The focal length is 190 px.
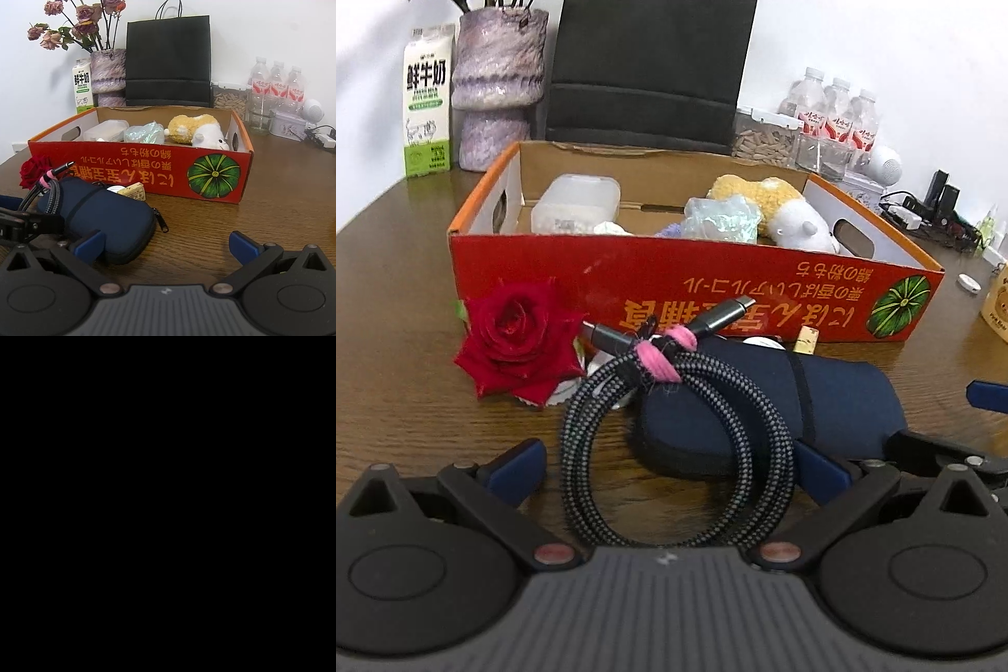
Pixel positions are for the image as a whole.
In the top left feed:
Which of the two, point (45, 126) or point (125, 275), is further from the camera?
point (45, 126)

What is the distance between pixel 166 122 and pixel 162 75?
192 millimetres

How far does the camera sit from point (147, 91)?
0.553 metres

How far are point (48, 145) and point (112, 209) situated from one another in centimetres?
15.6

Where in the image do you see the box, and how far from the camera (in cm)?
(140, 165), 22.7 cm

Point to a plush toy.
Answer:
(192,129)

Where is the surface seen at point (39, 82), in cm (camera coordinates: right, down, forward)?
(-65.4, -45.7, 75.2)

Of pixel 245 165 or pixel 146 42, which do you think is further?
pixel 146 42

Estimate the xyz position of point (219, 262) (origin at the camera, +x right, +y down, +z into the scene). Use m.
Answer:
(0.047, 0.085, 0.156)

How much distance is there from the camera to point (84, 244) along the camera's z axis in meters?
0.099

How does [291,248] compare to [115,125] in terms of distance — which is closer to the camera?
[291,248]

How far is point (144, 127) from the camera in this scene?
0.305 metres

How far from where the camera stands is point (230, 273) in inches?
5.70

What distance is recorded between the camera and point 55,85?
0.742 m

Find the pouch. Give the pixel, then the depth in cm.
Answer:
(107, 214), 17.2 cm

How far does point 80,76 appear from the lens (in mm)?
592

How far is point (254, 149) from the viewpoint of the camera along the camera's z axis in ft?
1.268

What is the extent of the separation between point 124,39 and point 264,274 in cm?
76.5

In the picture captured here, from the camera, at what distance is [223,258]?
0.526ft

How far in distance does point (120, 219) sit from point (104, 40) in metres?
0.599
